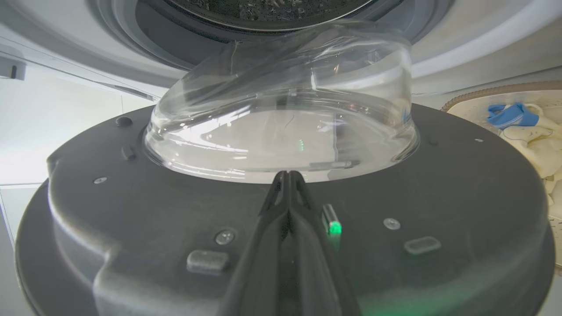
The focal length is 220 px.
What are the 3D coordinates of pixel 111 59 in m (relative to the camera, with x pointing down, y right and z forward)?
(-0.141, -0.207, 0.256)

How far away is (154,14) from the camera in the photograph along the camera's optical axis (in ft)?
0.734

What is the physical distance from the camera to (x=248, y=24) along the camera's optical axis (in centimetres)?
29.5

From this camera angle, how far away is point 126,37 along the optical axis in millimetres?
215

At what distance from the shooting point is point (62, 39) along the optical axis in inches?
8.27

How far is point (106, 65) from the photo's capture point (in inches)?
10.28

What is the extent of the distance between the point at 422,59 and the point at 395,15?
0.319 ft

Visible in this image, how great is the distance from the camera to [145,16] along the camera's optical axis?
0.701 feet

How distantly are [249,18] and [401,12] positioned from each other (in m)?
0.187

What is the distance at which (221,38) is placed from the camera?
0.973 ft

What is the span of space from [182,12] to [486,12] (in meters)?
0.313

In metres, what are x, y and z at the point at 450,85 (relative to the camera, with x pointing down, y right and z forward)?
(-0.145, 0.277, 0.342)

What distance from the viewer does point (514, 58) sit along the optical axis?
21.3 cm

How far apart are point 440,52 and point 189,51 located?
1.063 ft

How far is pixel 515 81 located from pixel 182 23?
454 mm

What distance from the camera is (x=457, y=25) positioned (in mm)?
198

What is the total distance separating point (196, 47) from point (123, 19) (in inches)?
4.25

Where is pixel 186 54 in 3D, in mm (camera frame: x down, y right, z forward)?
(-161, -126, 286)
